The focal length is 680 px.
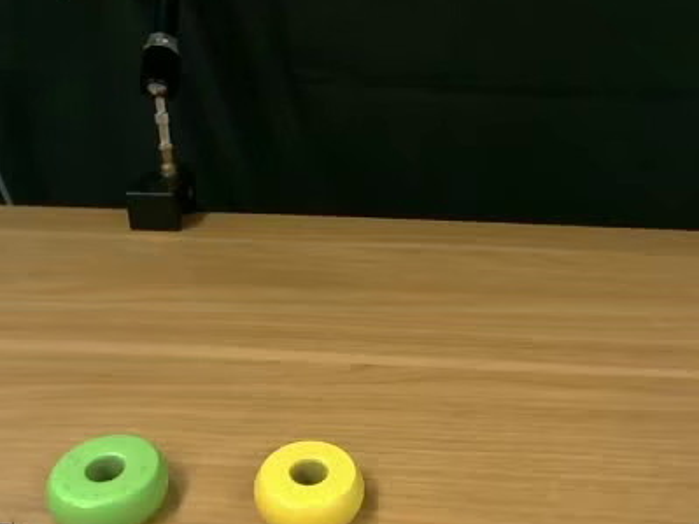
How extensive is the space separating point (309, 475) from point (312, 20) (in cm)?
49.4

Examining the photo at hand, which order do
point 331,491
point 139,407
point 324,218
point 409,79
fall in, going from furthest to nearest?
point 409,79 → point 324,218 → point 139,407 → point 331,491

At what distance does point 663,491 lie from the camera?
0.32 m

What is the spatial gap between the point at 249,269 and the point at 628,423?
0.30 metres

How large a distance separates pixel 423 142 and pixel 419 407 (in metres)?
0.40

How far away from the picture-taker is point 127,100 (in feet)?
2.34

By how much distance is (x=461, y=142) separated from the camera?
70.9cm

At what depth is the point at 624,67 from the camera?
65.9 cm

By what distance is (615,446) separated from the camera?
0.35 m

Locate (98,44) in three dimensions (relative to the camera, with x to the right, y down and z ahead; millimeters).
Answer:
(-248, -215, 691)

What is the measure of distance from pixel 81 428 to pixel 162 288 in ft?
0.53

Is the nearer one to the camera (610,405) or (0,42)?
(610,405)

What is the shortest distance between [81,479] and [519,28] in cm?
55.5

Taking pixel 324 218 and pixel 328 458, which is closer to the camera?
pixel 328 458

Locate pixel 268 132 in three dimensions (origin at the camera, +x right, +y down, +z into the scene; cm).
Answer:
(-8.4, -13.5, 72.8)

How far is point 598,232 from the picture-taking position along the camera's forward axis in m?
0.60

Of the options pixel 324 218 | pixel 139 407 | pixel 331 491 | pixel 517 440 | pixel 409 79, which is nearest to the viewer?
pixel 331 491

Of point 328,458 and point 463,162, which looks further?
point 463,162

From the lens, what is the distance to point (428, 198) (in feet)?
2.42

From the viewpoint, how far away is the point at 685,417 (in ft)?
1.21

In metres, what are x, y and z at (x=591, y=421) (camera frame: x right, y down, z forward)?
(0.133, 0.088, 0.366)

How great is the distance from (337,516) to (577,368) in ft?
0.64

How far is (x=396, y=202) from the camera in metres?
0.74
